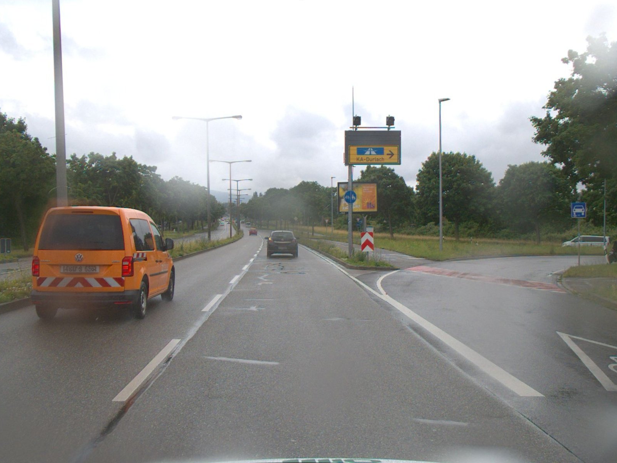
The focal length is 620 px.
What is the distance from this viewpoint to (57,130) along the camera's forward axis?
16.0 m

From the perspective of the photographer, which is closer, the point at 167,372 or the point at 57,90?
the point at 167,372

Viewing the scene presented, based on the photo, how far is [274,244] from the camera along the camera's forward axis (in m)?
33.1

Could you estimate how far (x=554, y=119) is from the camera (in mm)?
30540

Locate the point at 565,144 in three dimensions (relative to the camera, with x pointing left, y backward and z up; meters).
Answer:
(-14.08, -34.28, 4.53)

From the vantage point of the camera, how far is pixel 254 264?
87.8 ft

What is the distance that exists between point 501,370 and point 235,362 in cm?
298

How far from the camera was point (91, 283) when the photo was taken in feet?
29.3

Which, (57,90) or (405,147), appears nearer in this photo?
(57,90)

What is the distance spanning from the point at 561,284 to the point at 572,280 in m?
2.26

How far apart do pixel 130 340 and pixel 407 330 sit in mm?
4103

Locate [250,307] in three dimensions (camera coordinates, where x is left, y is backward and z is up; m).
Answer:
(1.15, -12.23, -1.42)

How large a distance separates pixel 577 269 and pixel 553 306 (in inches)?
551

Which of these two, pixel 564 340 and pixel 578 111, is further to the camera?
pixel 578 111

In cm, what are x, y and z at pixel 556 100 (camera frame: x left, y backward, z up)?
(-1379, -3485, 695)

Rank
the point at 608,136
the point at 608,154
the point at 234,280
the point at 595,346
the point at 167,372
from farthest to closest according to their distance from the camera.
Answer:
the point at 608,154 → the point at 608,136 → the point at 234,280 → the point at 595,346 → the point at 167,372

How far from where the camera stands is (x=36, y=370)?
6.58 metres

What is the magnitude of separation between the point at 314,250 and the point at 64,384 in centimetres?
4113

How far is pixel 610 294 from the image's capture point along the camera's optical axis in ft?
50.2

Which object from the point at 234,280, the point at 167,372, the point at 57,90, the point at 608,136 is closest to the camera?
the point at 167,372

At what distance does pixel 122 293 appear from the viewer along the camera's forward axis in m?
9.04

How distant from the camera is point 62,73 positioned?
16.0 m

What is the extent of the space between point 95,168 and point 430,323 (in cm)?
6454
